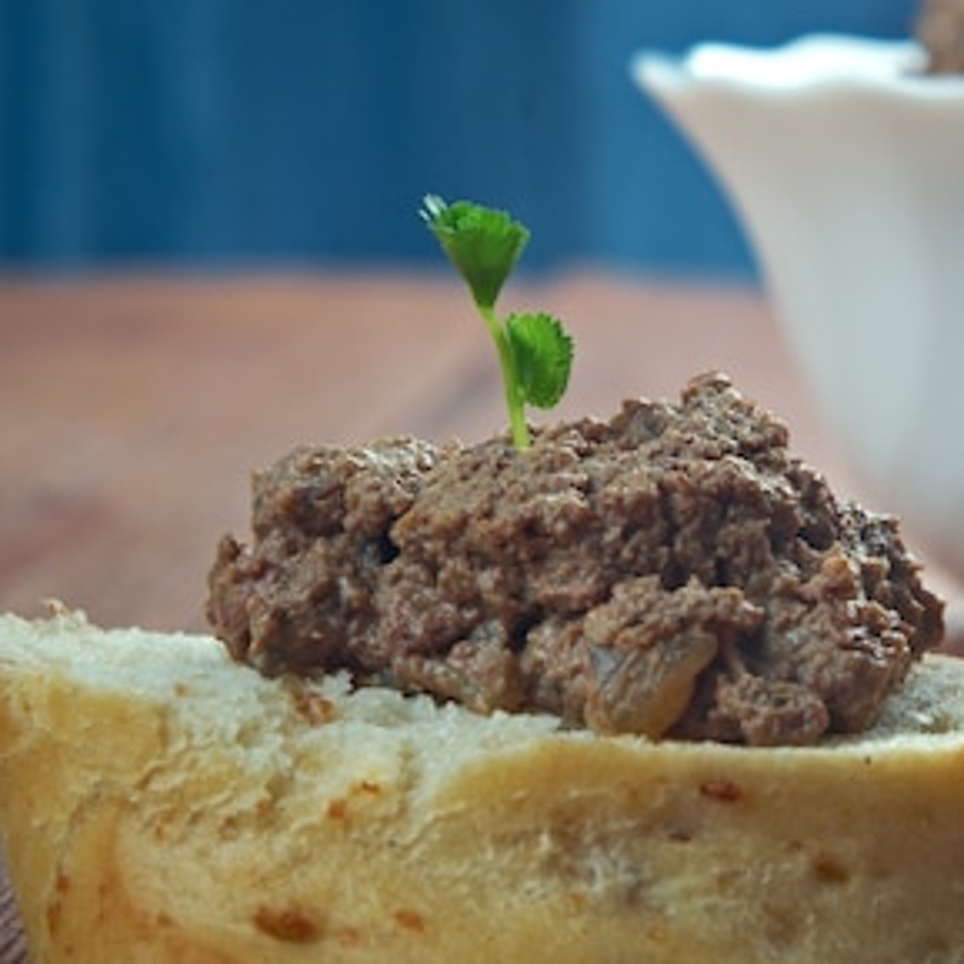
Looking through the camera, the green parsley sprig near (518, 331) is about 0.380m away.
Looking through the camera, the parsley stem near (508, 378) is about 0.381m away.
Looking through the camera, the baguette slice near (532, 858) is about 0.360m away.
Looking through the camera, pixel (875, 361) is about 0.524m away.
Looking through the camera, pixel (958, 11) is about 0.510m away.
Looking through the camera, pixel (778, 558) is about 0.369m away.
